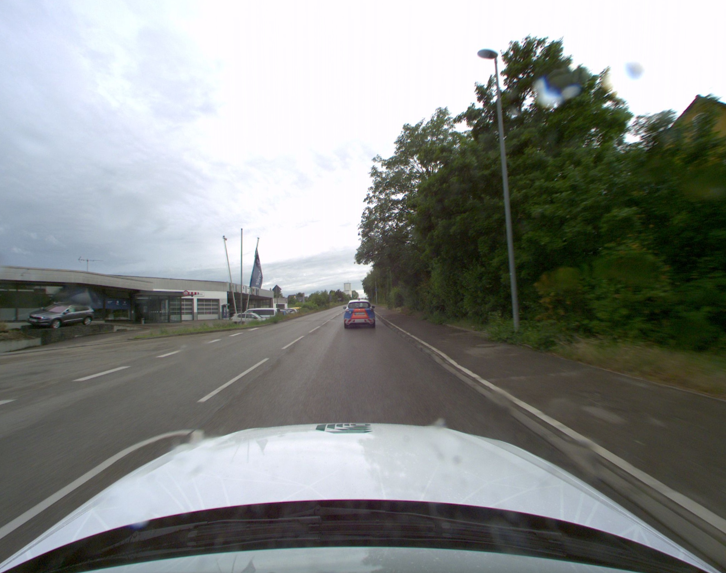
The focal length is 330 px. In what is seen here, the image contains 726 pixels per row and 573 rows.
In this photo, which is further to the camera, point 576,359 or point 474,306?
point 474,306

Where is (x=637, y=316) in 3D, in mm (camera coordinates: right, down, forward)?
(5691, 633, 7405)

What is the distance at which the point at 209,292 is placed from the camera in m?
46.8

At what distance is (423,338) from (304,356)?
462cm

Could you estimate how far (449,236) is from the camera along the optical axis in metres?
13.4

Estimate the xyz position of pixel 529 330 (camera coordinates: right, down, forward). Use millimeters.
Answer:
(4639, 1213, 9702)

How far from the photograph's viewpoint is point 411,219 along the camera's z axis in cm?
1474

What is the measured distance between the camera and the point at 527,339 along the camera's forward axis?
910cm

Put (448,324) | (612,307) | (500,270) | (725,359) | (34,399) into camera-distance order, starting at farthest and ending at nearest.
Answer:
1. (448,324)
2. (500,270)
3. (612,307)
4. (725,359)
5. (34,399)

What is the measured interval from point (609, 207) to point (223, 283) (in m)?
48.1

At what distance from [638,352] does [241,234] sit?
74.7 ft

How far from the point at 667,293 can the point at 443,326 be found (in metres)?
8.17

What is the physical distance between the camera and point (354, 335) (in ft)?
46.5

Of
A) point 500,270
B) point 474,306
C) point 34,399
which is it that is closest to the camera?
point 34,399

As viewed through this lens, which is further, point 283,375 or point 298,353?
point 298,353

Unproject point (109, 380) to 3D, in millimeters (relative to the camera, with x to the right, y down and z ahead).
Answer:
(-5277, 1924, 6508)

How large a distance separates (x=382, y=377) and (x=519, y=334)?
16.3 feet

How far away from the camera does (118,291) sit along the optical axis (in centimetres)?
3400

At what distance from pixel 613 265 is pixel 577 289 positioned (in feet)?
2.81

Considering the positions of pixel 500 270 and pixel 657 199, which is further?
pixel 500 270

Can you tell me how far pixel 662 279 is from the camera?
24.8 feet

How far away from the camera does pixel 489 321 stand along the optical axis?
12.6 m

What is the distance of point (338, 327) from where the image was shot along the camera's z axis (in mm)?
18486
